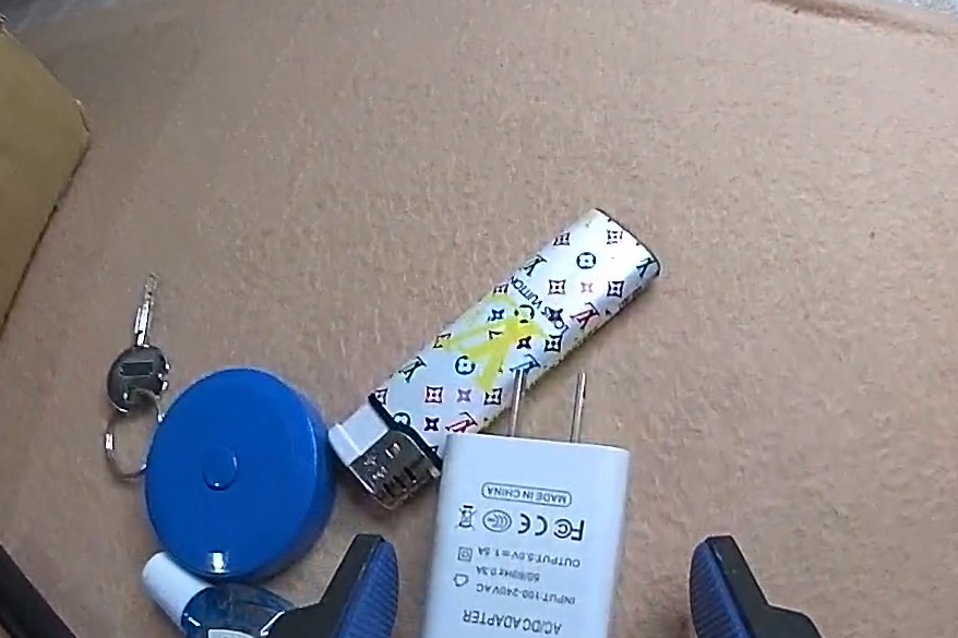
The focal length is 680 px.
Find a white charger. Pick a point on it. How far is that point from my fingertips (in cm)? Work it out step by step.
Where the fingertips would meet: at (546, 565), depth ≈ 12.9 cm
White charger: at (528, 517), depth ≈ 11.9 cm
Forward = object depth - fingertip depth = 11.9 - 12.9 = -1.0 cm
Right of the fingertips ≈ -0.3 cm
Down from the fingertips ≈ -1.2 cm
Distance = √(forward² + right² + down²) = √((-1.0)² + (-0.3)² + (-1.2)²) = 1.6 cm
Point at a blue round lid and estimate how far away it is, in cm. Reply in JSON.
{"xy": [238, 473], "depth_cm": 13.9}
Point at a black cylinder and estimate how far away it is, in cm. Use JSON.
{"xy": [37, 630], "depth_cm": 13.3}
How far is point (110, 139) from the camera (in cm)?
20.7
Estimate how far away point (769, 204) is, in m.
0.159
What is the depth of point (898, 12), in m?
0.177
